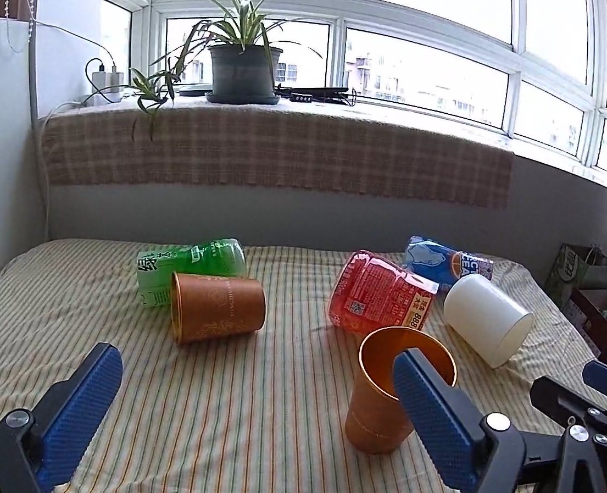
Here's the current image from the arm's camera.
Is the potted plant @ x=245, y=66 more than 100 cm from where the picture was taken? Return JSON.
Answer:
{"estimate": false}
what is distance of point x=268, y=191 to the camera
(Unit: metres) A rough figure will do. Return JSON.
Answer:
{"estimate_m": 0.57}
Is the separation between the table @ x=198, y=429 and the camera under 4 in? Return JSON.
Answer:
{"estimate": false}
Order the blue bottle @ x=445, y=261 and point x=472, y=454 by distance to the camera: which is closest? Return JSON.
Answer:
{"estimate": "point x=472, y=454"}
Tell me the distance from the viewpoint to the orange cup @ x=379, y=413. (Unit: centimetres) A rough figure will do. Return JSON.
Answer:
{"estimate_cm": 20}
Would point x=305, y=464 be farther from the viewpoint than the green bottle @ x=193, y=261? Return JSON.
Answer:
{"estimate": false}
